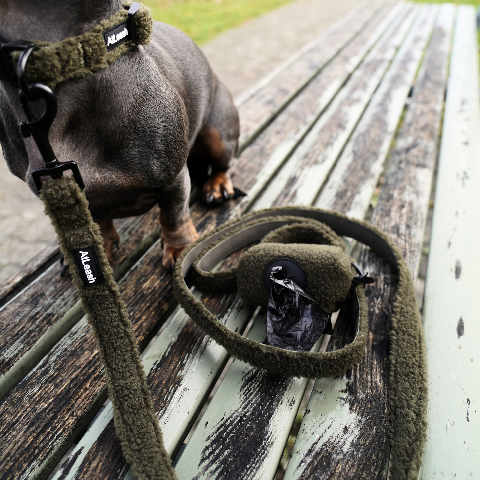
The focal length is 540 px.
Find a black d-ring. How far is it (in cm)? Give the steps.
Position in the image: (24, 75)
Edge pixels: (25, 48), (29, 100)
Span in pixels = sqrt((29 - 25)**2 + (100 - 48)**2) = 52 px
Physical span ~ 2.7 cm
Depth = focal length * physical span / span in pixels = 540 * 2.7 / 52 = 28.0 cm
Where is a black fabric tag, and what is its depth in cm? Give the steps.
Position in the image: (88, 266)
Edge pixels: (81, 248), (96, 284)
Span in pixels = sqrt((96 - 81)**2 + (284 - 248)**2) = 39 px
Physical span ~ 2.3 cm
Depth = focal length * physical span / span in pixels = 540 * 2.3 / 39 = 31.8 cm
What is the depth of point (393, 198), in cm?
53.9
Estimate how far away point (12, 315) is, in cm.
40.5
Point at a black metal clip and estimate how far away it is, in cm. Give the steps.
Position in the image: (40, 121)
Edge pixels: (13, 43), (82, 188)
Span in pixels = sqrt((82 - 13)**2 + (188 - 43)**2) = 161 px
Physical span ~ 8.8 cm
Depth = focal length * physical span / span in pixels = 540 * 8.8 / 161 = 29.5 cm
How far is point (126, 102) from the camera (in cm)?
35.0
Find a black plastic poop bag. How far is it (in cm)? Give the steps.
Position in the image: (294, 315)
Edge pixels: (272, 268), (309, 350)
Span in pixels = sqrt((309 - 272)**2 + (350 - 268)**2) = 90 px
Physical span ~ 6.1 cm
Depth = focal length * physical span / span in pixels = 540 * 6.1 / 90 = 36.6 cm
